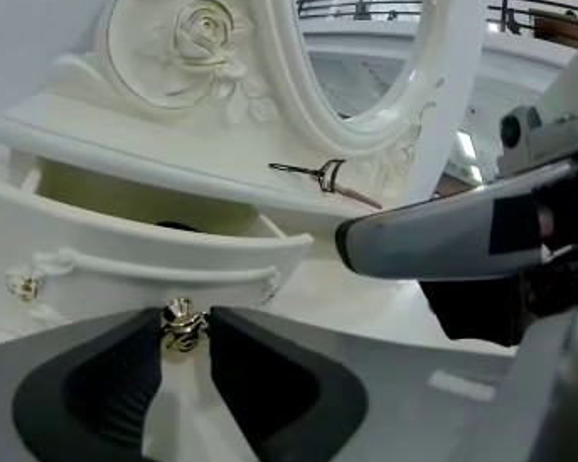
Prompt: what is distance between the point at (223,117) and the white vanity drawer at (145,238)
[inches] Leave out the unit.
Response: 8.0

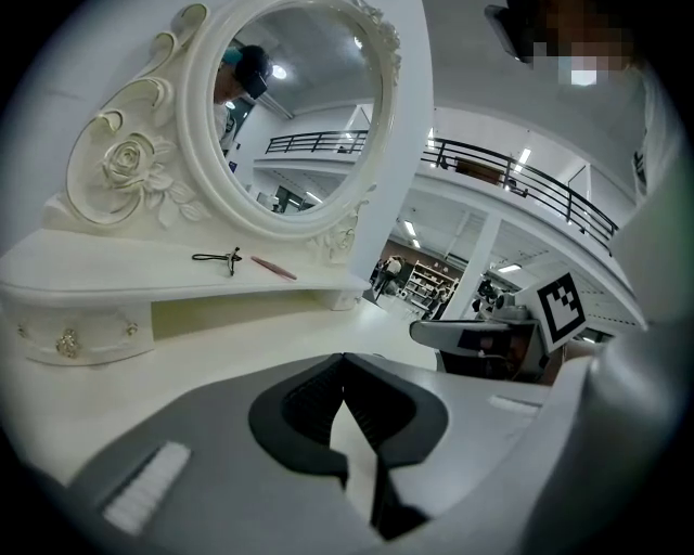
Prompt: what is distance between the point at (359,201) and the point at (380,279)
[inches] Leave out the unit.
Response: 160.1

